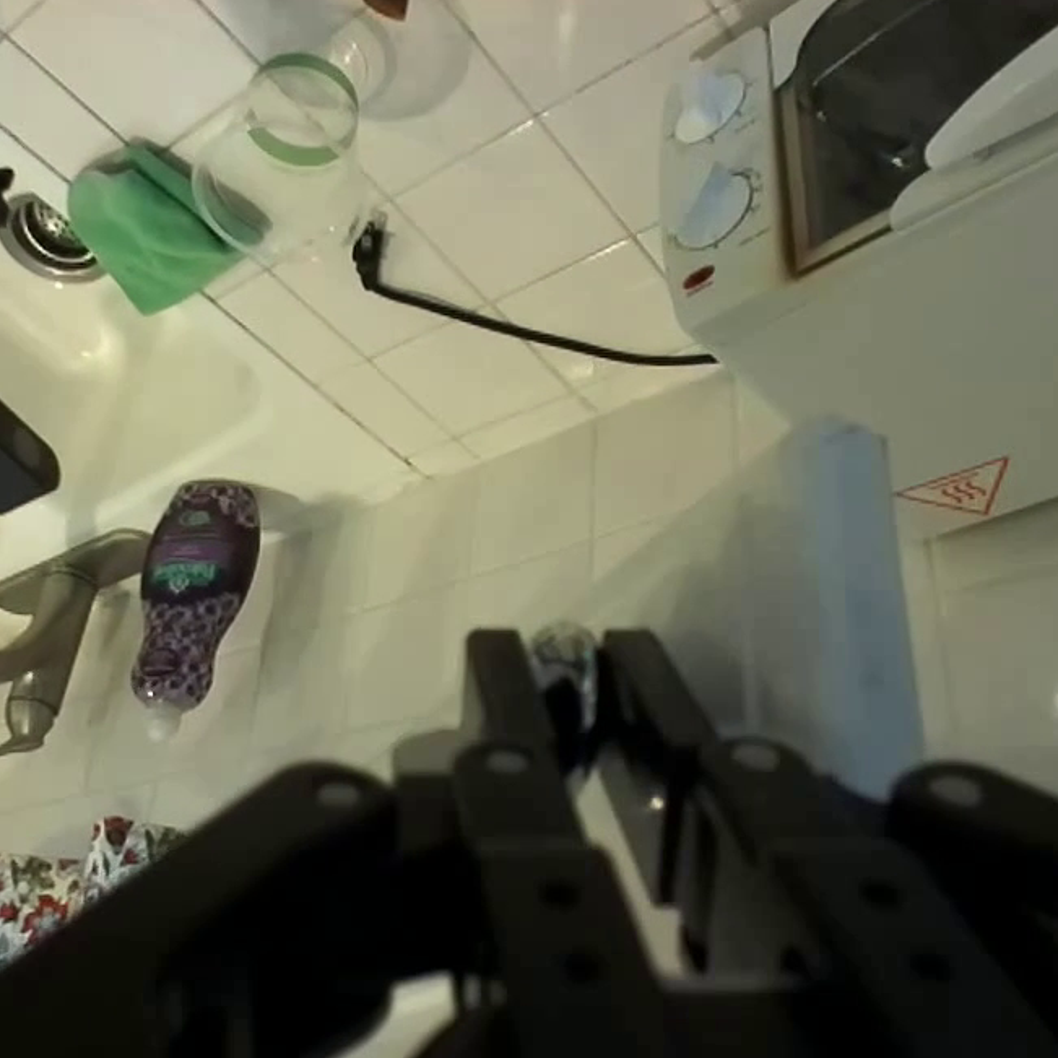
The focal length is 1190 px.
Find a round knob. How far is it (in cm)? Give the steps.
Position in the image: (715, 213)
Opposite edges: (696, 247), (738, 173)
Size in the image = sqrt((738 - 696)**2 + (247 - 173)**2) = 85 px
Real size ~ 4.0 cm
Distance = focal length * real size / size in the image = 1190 * 4.0 / 85 = 56.0 cm
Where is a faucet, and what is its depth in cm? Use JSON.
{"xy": [51, 590], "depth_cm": 123.9}
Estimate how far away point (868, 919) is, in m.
0.094
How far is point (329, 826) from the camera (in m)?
0.114
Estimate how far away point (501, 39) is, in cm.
66.3
